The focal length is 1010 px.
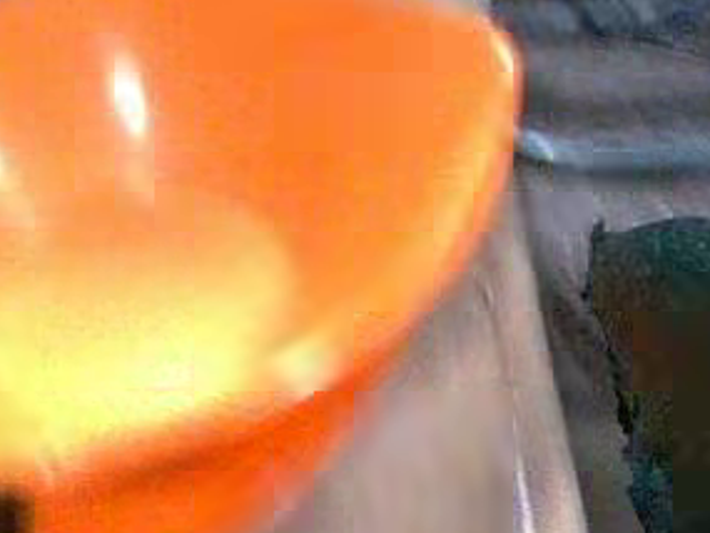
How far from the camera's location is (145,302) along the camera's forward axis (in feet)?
0.84

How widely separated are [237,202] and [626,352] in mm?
190

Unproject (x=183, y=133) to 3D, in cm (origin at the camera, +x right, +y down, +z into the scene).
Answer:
(-5.0, -3.9, 28.8)

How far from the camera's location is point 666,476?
94 mm

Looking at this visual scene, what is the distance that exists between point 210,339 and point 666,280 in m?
0.17

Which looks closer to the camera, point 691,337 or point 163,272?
point 691,337

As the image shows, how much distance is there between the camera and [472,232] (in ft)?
0.66

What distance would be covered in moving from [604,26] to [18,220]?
653 millimetres

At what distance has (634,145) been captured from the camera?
0.73 metres

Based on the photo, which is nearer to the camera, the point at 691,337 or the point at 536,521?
the point at 691,337

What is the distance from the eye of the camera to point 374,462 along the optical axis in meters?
0.23

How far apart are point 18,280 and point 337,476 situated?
0.10 metres

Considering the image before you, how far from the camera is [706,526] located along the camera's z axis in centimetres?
8.8

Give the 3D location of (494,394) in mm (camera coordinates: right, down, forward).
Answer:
(31, 29, 245)

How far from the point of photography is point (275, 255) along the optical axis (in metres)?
0.26

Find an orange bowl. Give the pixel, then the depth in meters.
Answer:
(123,242), 0.275 meters

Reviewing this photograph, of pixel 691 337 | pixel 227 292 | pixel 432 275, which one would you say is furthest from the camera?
pixel 227 292

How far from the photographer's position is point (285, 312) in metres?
0.24
